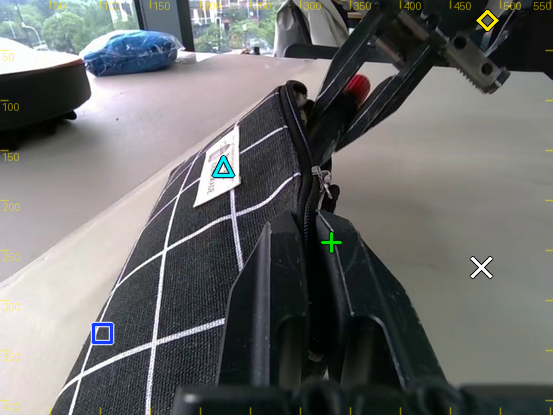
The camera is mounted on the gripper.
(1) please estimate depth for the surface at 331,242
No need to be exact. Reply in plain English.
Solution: Somewhere near 8 centimetres.
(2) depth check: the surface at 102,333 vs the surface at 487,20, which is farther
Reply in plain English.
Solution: The farther one is the surface at 487,20.
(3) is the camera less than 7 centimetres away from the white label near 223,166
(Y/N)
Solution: N
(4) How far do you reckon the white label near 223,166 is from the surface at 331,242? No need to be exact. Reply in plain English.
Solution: ~10 centimetres
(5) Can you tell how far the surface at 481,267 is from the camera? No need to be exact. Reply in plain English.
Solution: 19 centimetres, roughly.
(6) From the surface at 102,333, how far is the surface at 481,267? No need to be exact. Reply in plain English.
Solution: Just about 19 centimetres.
